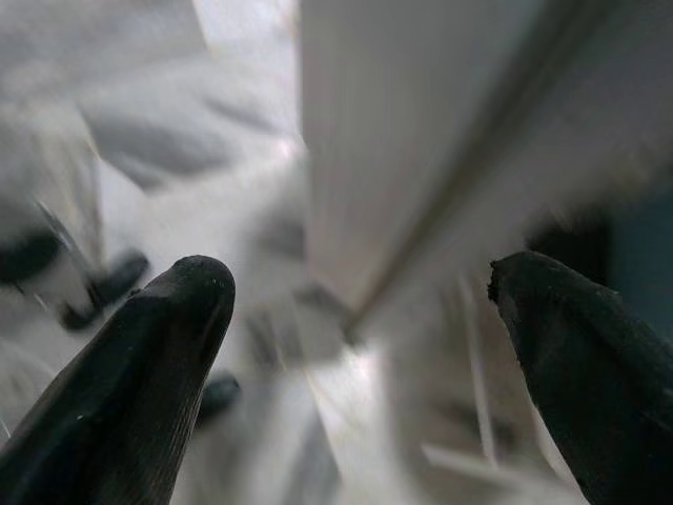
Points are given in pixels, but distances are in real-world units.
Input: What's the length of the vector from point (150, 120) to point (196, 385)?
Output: Approx. 37.8 inches
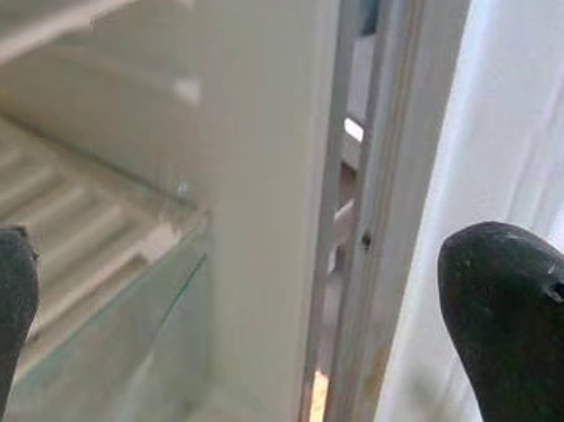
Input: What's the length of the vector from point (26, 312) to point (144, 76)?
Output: Approx. 14.2 inches
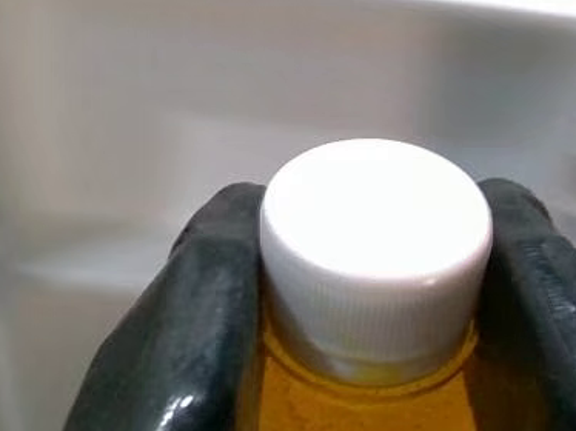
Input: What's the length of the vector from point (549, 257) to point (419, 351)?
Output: Approx. 0.7 inches
